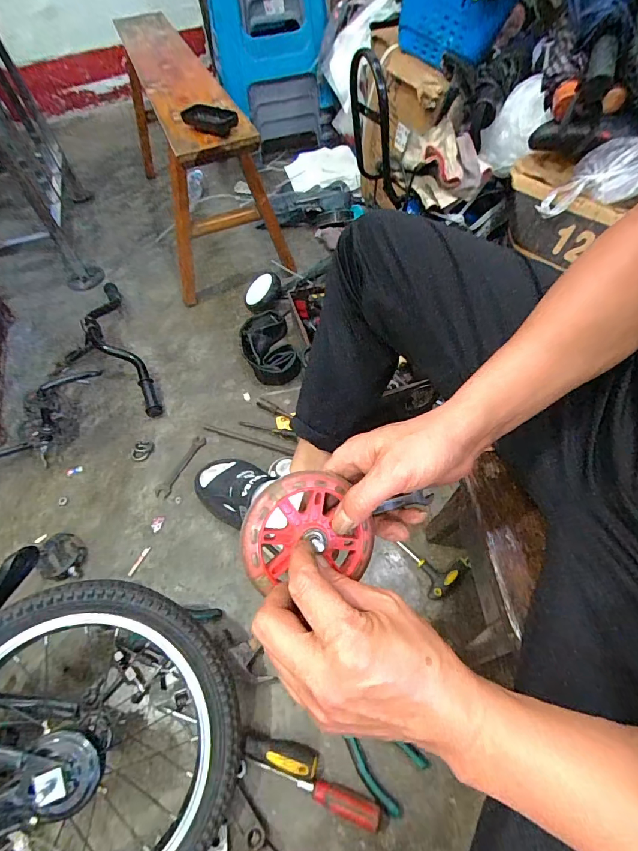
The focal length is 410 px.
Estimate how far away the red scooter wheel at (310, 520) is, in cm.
31.2
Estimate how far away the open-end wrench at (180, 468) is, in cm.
81.4
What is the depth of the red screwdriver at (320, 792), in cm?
52.4
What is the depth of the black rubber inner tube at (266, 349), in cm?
94.6
